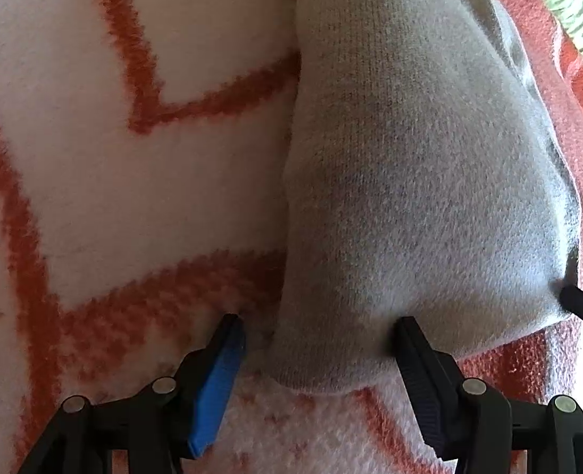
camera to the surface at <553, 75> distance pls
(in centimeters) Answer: About 30.6 centimeters
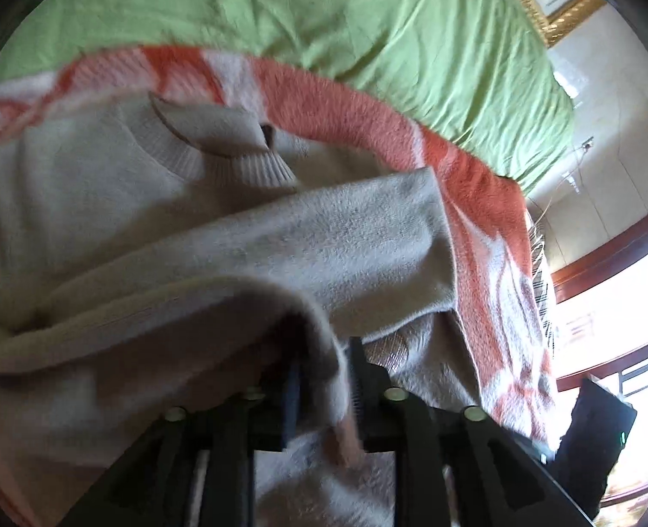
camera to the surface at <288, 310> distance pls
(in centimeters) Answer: About 10.0 centimeters
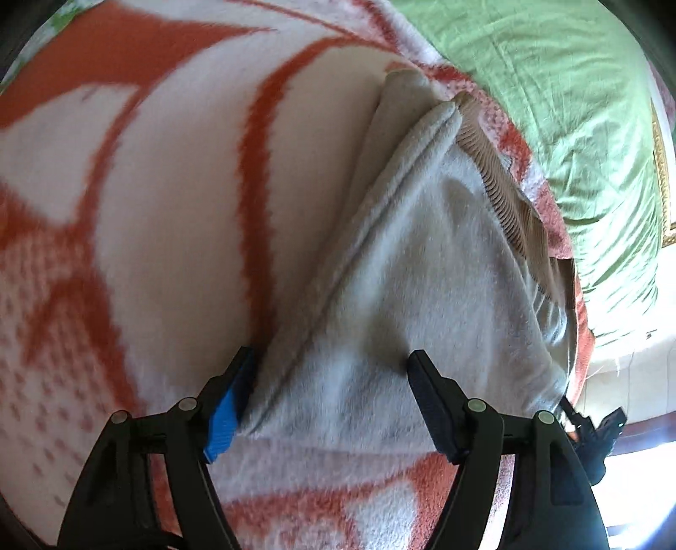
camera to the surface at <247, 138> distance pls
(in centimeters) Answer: About 12.1 centimeters
